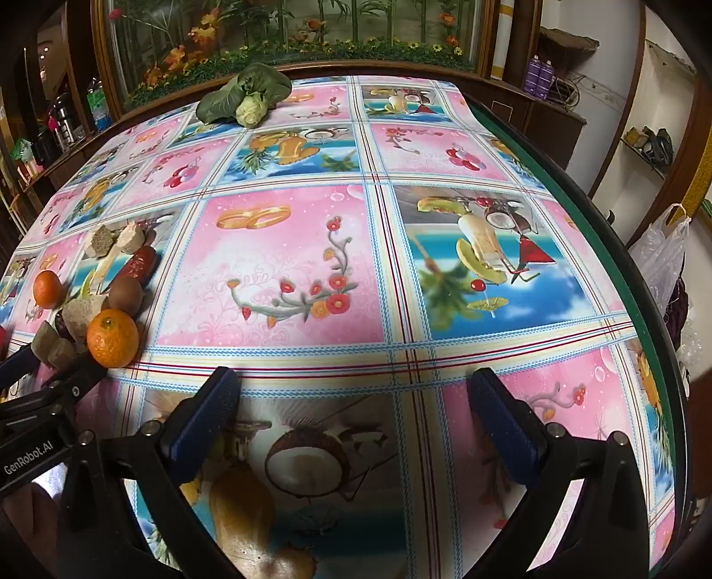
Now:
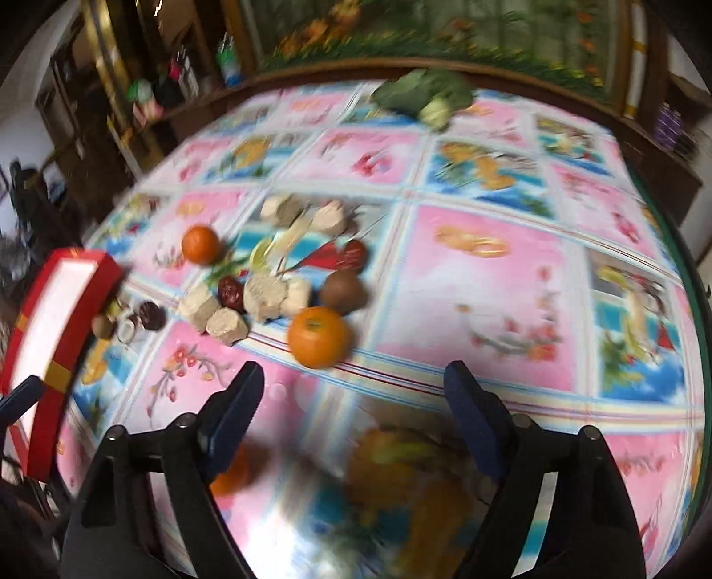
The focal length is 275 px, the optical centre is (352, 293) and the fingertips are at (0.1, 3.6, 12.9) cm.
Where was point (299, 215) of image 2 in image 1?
[115, 241]
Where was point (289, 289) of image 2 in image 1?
[91, 305]
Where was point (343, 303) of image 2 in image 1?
[127, 307]
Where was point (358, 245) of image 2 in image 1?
[145, 252]
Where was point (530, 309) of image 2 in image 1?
[313, 264]
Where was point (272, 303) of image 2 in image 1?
[80, 322]
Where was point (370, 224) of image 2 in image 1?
[163, 231]
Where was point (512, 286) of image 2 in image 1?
[292, 247]
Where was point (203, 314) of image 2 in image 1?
[46, 347]
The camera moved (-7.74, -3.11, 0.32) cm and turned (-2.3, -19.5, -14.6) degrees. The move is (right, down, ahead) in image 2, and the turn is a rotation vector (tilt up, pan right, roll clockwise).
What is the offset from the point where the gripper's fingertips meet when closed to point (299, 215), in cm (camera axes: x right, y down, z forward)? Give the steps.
Same point in image 1: (115, 241)
Lens distortion: too large to triangulate
Depth by eye ~ 22.2 cm
Right of the camera ~ -4.5 cm
Down from the camera ~ -6.6 cm
Offset = (right, down, depth) - fingertips = (-4.5, -6.6, 22.2) - (0.1, 3.6, 12.9) = (-4.6, -10.2, 9.3) cm
If I closed now, would that point be between the fingertips? no
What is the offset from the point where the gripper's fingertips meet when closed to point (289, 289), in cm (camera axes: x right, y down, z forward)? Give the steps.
Same point in image 1: (91, 305)
Lens distortion: too large to triangulate
Depth by eye ~ 15.8 cm
Right of the camera = (x - centre x) * depth / focal length = (289 - 352) * 15.8 / 275 = -3.6 cm
Down from the camera = (y - centre y) * depth / focal length = (289 - 293) * 15.8 / 275 = -0.2 cm
Offset = (right, down, depth) - fingertips = (-3.6, -0.2, 15.8) - (0.1, 3.6, 12.9) = (-3.7, -3.8, 2.9) cm
If I closed now, would that point be between the fingertips? no
